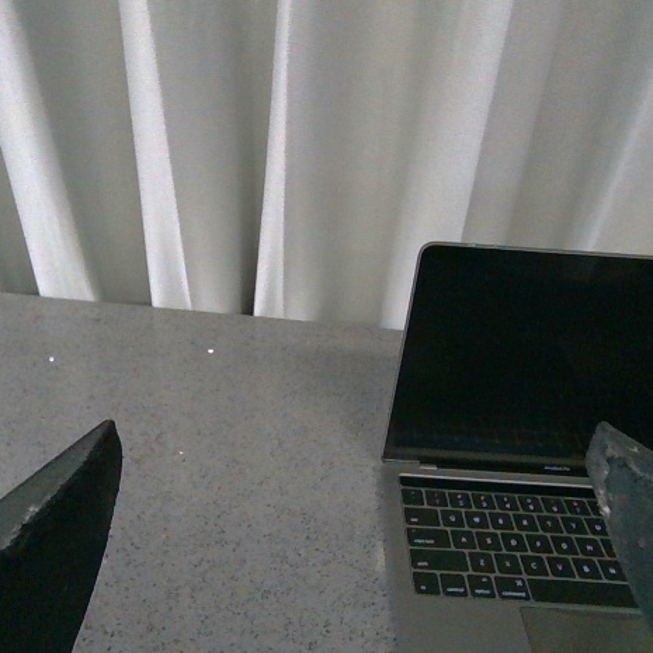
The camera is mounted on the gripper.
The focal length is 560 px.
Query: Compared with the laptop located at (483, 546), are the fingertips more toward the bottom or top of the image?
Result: Top.
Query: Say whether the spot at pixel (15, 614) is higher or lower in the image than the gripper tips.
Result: Lower.
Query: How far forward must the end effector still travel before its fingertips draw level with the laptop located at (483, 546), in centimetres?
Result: 19.4 centimetres.
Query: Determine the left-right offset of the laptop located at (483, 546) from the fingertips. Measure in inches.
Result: 5.0 inches to the right.
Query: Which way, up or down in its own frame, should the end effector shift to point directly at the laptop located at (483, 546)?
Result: Down.
